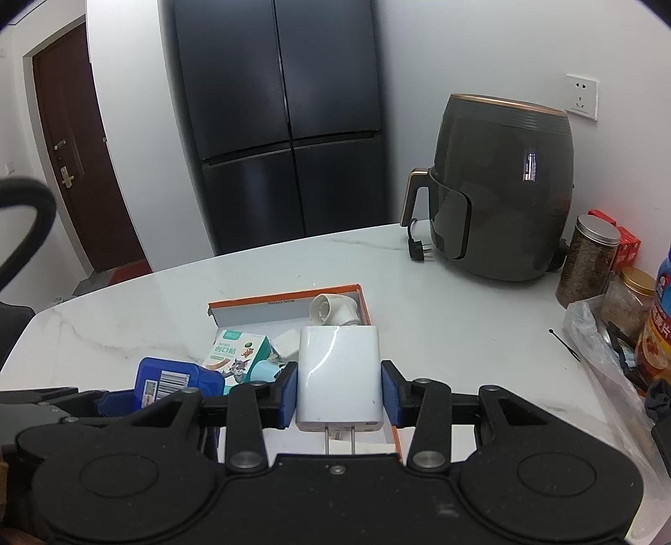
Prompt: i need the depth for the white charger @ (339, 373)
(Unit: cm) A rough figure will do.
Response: roughly 13 cm

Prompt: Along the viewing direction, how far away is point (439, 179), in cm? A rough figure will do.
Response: roughly 48 cm

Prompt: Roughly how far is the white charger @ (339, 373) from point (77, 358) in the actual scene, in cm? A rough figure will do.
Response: roughly 59 cm

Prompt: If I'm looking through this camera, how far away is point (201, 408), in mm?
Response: roughly 85 mm

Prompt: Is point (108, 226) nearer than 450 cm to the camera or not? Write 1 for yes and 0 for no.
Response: 1

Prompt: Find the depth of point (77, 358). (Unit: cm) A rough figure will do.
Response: roughly 44 cm

